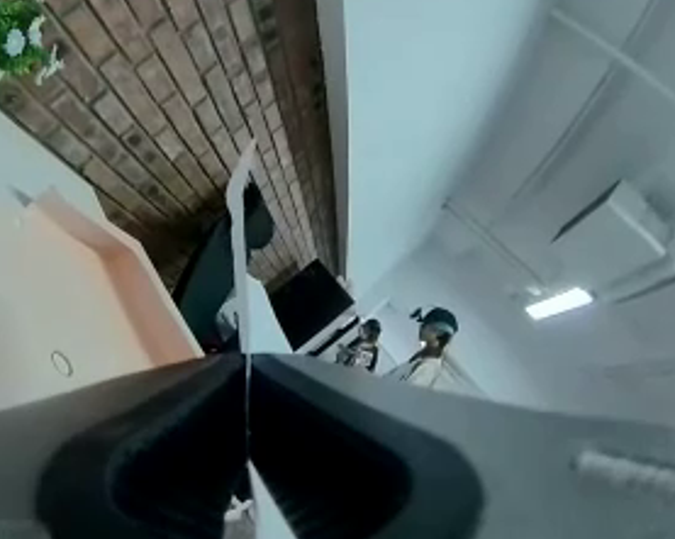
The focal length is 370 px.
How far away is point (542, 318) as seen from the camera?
4205 millimetres

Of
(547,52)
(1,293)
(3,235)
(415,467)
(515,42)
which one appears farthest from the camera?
(547,52)

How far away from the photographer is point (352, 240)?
221.1 cm

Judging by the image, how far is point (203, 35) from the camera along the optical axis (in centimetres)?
60.2

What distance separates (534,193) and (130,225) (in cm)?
328.4

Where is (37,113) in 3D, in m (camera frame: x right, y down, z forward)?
(-0.526, -0.254, 0.466)

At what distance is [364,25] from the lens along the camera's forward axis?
73.1cm

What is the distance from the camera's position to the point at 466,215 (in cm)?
418.4

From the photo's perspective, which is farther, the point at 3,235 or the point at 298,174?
the point at 298,174

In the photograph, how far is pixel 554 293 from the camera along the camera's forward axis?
379.7cm

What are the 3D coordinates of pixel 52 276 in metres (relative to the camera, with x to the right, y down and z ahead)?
(-0.324, 0.027, 0.352)

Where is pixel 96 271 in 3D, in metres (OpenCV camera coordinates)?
(-0.354, 0.021, 0.481)

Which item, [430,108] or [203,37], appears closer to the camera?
[203,37]

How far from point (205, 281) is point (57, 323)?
736 millimetres

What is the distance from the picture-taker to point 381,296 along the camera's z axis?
486.9 cm

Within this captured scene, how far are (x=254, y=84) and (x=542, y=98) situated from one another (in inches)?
93.84

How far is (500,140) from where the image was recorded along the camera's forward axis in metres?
3.009

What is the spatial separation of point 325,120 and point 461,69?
2.216 feet

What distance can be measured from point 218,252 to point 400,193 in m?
1.450

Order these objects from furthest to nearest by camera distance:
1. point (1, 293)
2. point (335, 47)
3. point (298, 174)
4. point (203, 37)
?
point (298, 174), point (335, 47), point (203, 37), point (1, 293)

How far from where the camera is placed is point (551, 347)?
4.304 m

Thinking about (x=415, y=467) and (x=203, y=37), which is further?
(x=203, y=37)

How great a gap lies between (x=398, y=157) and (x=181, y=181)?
1.050 m
